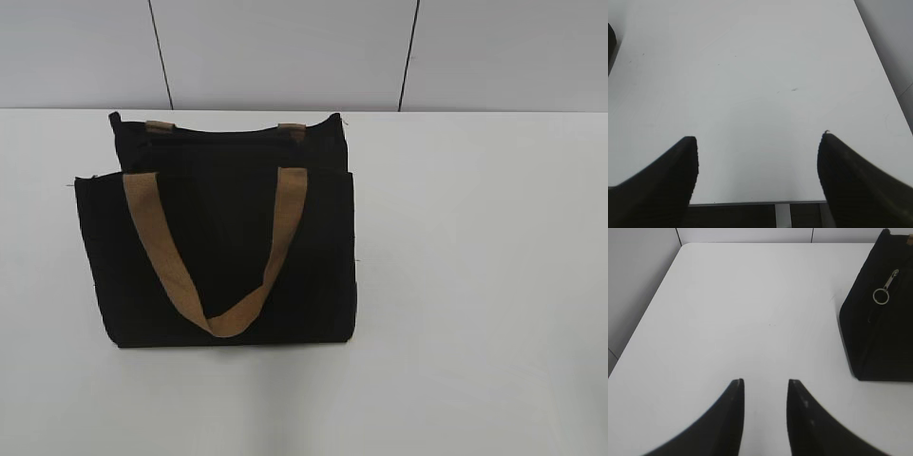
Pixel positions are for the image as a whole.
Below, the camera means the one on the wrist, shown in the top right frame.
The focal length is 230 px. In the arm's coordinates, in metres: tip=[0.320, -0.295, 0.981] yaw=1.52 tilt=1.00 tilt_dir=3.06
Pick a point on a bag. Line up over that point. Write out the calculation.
Bag: pixel (610, 47)
Where the gripper would land: (749, 216)
Offset right in the image ≈ -0.241 m
Offset up in the image ≈ 0.265 m
Image right, in the arm's axes = (cos(yaw), sin(yaw)) = (cos(1.52), sin(1.52)) = (0.051, 0.999)
Image up, in the arm's axes = (-sin(yaw), cos(yaw)) = (-0.999, 0.051)
Move = offset right * image right + offset up * image up = -0.241 * (0.051, 0.999) + 0.265 * (-0.999, 0.051) = (-0.277, -0.227) m
New position = tip + move = (0.320, -0.295) + (-0.277, -0.227) = (0.043, -0.522) m
Distance to move = sqrt((-0.277)^2 + (-0.227)^2) = 0.358 m
Already lined up (within 0.02 m)? 0.358 >= 0.02, so no
